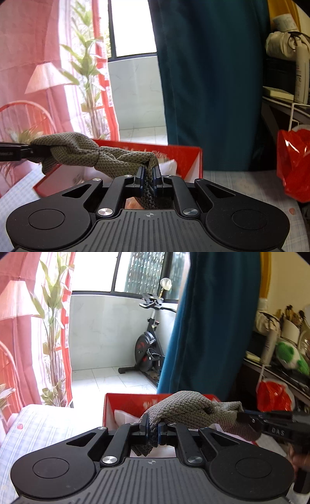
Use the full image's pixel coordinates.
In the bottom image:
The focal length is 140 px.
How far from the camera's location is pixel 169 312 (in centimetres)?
157.4

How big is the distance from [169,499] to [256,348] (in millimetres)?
687

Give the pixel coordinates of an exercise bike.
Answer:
(147, 349)

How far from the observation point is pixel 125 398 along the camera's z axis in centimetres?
34.0

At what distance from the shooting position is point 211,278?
32.9 centimetres

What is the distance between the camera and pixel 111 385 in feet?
5.248

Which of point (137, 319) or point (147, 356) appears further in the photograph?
point (137, 319)

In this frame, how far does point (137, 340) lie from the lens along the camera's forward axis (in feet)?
6.169

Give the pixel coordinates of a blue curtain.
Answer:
(209,329)

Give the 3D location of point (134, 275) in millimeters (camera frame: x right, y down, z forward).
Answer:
(-257, -1564, 1674)

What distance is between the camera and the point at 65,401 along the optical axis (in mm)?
793

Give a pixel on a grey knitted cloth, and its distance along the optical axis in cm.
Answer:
(191, 412), 14.9 cm

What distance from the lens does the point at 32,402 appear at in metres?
0.438

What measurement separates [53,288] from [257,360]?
37.17 inches

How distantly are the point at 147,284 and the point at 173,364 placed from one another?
2.009 meters

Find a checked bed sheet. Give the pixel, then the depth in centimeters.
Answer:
(44, 430), 31.8 centimeters

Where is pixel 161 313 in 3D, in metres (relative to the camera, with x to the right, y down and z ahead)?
(0.112, -0.810, 1.574)

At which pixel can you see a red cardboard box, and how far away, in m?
(126, 402), 0.345 m

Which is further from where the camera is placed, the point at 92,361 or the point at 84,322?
the point at 92,361

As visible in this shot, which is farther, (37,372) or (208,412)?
(37,372)

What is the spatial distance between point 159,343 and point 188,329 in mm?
1150

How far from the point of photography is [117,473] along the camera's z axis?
0.051 m
